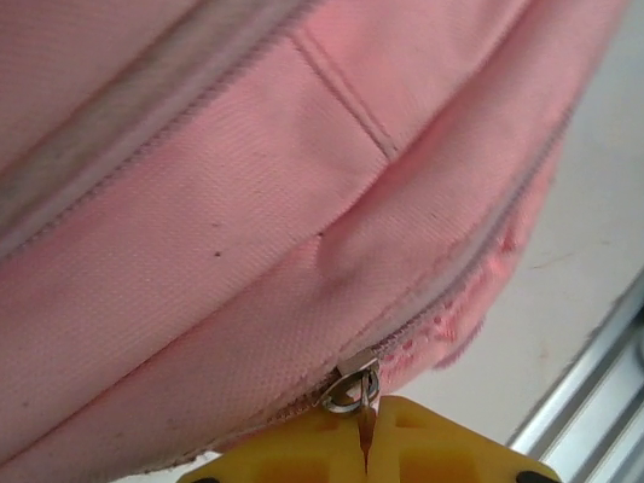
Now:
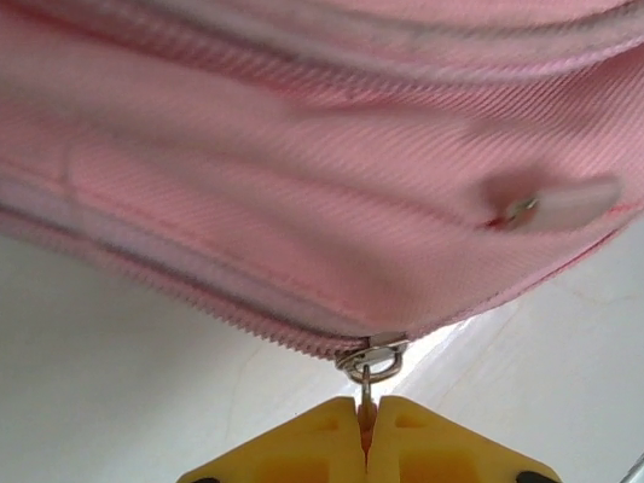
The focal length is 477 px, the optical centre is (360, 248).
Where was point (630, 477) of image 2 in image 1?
[520, 434]
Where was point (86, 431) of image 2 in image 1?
out of view
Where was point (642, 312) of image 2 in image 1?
[519, 274]
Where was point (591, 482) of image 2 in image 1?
hidden
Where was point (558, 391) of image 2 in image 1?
[438, 364]
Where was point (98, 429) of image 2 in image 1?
out of view
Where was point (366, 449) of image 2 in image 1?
on the gripper
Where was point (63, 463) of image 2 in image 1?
out of view
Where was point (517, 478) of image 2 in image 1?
on the gripper
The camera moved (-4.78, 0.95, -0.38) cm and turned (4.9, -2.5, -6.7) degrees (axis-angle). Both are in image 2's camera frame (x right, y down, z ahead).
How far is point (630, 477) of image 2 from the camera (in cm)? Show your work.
Match in image 1: (520, 434)
Lens distortion: small
With the camera's turn undone = (520, 434) rotated by (-4.9, 2.5, 6.7) degrees = (524, 506)
Disparity in x = 524 − 630 = -106 px
Pixels from centre = 524 − 360 = 164 px
Depth = (focal length × move right − pixels from centre × move ahead) / disparity = (477 × (-4.78) − 164 × (-0.38)) / (-106) = (-2280.06 − (-62.32)) / (-106) = -2217.74 / (-106) = 20.9 cm
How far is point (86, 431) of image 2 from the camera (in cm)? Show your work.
Match in image 1: out of view, so can't triangulate
Depth by eye ≈ 14.6 cm
